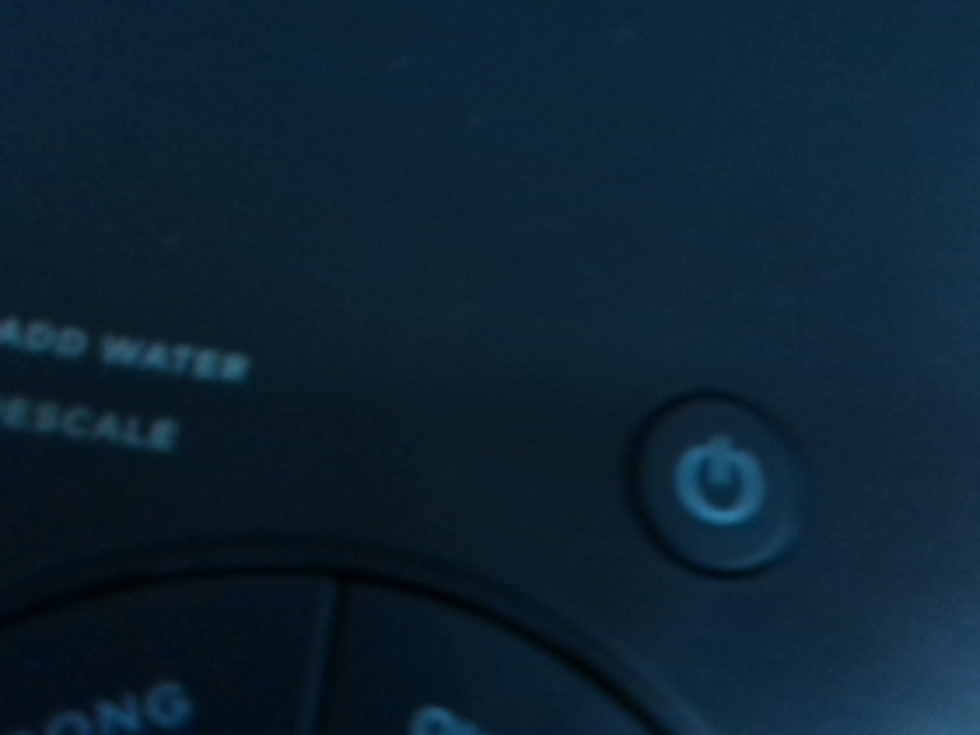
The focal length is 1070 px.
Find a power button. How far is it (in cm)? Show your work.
Location: (722, 495)
Edge pixels: (719, 397), (719, 572)
Apparent span = 572 - 397 = 175 px
Real span ≈ 1.2 cm
Depth = focal length * real span / apparent span = 1070 * 1.2 / 175 = 7.3 cm
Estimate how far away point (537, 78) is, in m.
0.081
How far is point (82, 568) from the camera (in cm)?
6.1
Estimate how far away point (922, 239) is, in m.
0.084
